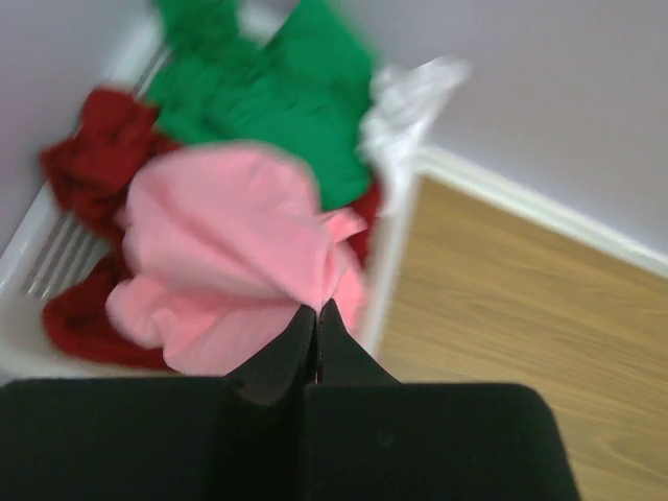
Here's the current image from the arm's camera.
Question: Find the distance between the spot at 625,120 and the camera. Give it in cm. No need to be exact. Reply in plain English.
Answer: From where the picture was taken, the spot at 625,120 is about 40 centimeters away.

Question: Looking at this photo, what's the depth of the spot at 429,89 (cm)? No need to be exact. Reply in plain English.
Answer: The z-distance from the camera to the spot at 429,89 is 38 centimeters.

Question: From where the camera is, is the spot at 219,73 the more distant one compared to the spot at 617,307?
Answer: nope

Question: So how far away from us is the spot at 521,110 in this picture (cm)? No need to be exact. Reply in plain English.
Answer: The distance from the camera to the spot at 521,110 comes out to 42 centimeters.

